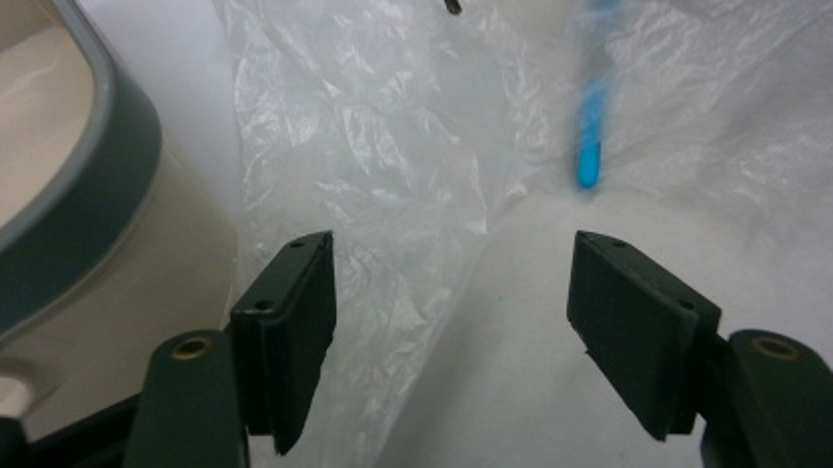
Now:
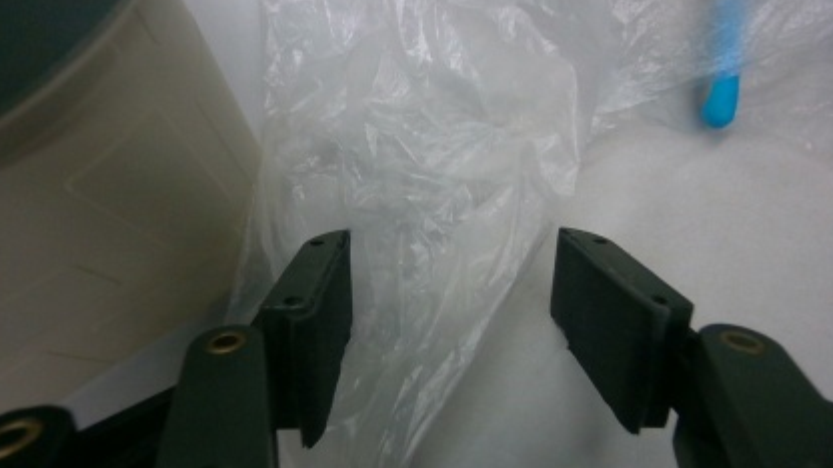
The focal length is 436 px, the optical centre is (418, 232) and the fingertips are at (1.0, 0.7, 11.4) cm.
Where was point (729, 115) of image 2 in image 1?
[595, 176]
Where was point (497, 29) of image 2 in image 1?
[417, 128]
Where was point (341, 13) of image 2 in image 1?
[299, 125]
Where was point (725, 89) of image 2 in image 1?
[590, 154]
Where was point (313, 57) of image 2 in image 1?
[278, 163]
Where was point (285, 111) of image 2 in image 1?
[257, 205]
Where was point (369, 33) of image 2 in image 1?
[319, 135]
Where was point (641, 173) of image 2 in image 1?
[534, 227]
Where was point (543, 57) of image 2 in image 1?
[452, 147]
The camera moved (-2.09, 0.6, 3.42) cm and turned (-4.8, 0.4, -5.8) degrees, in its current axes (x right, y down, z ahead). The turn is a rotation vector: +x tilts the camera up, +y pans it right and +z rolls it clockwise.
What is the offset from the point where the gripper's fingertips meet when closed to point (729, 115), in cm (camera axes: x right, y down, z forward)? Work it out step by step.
Match in image 1: (595, 176)
Lens distortion: small
With the camera's turn undone = (595, 176) rotated by (4.8, -0.4, 5.8) degrees = (600, 157)
Parallax in x = 600 − 729 = -129 px
Pixels from centre = 600 − 418 = 182 px
Depth = (focal length × move right − pixels from centre × move ahead) ÷ parallax = (436 × (-2.09) − 182 × 3.42) ÷ (-129) = (-911.24 − 622.44) ÷ (-129) = -1533.68 ÷ (-129) = 11.9 cm
Right of the camera = (x − centre x) × depth ÷ focal length = (729 − 418) × 11.9 ÷ 436 = 8.5 cm
Down from the camera = (y − centre y) × depth ÷ focal length = (115 − 232) × 11.9 ÷ 436 = -3.2 cm
Offset = (right, down, depth) − fingertips = (8.5, -3.2, 11.9) − (1.0, 0.7, 11.4) = (7.5, -3.9, 0.5) cm
Between the fingers? no
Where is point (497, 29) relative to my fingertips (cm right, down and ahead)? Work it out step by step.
Match in image 1: (417, 128)
Lens distortion: small
With the camera's turn undone = (417, 128) rotated by (4.8, -0.4, 5.8) degrees = (427, 89)
Parallax in x = 427 − 497 = -70 px
Pixels from centre = 427 − 418 = 9 px
Depth = (focal length × move right − pixels from centre × move ahead) ÷ parallax = (436 × (-2.09) − 9 × 3.42) ÷ (-70) = (-911.24 − 30.78) ÷ (-70) = -942.02 ÷ (-70) = 13.5 cm
Right of the camera = (x − centre x) × depth ÷ focal length = (497 − 418) × 13.5 ÷ 436 = 2.4 cm
Down from the camera = (y − centre y) × depth ÷ focal length = (29 − 232) × 13.5 ÷ 436 = -6.3 cm
Offset = (right, down, depth) − fingertips = (2.4, -6.3, 13.5) − (1.0, 0.7, 11.4) = (1.4, -7.0, 2.1) cm
Between the fingers? no
